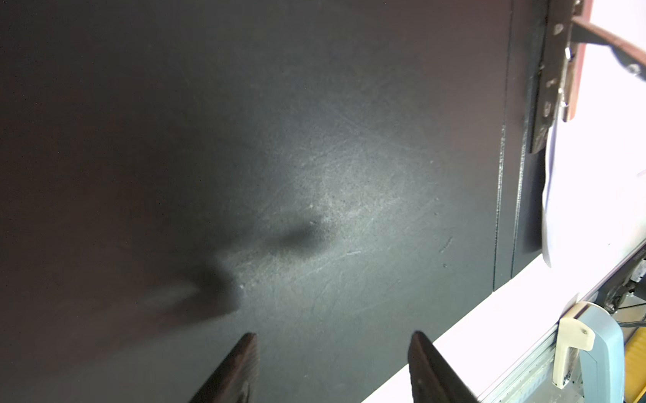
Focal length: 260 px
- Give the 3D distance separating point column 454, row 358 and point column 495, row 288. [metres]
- 0.067 m
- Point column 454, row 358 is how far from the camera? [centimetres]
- 21.6 cm
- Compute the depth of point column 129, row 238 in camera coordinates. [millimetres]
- 79 mm
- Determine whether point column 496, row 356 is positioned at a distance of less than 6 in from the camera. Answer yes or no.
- no
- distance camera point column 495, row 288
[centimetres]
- 20.2 cm
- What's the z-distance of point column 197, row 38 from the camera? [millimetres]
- 71 mm
